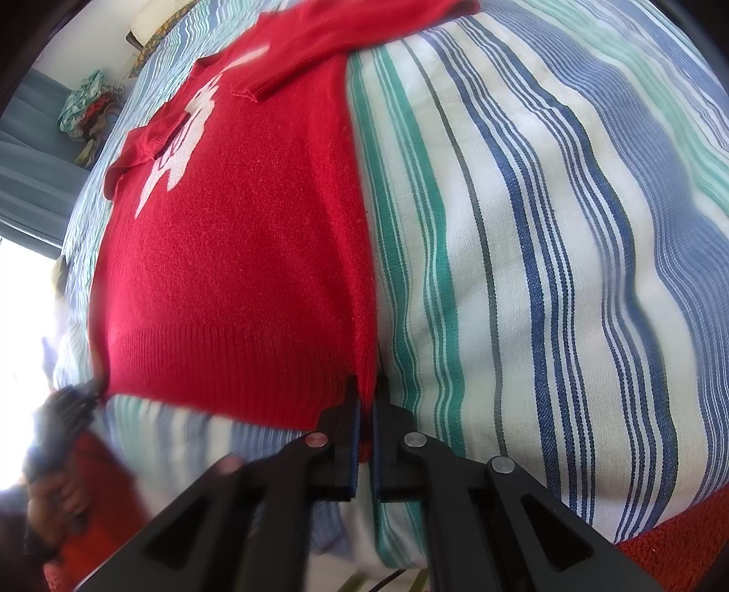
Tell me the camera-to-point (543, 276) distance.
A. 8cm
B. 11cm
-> A. 8cm
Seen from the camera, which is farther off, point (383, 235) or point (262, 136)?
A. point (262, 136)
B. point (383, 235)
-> A. point (262, 136)
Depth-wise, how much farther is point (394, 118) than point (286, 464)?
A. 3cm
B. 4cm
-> B. 4cm
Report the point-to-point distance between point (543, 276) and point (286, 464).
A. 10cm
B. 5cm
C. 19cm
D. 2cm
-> A. 10cm
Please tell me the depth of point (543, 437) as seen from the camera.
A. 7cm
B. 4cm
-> A. 7cm
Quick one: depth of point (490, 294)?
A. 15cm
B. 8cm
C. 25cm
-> B. 8cm
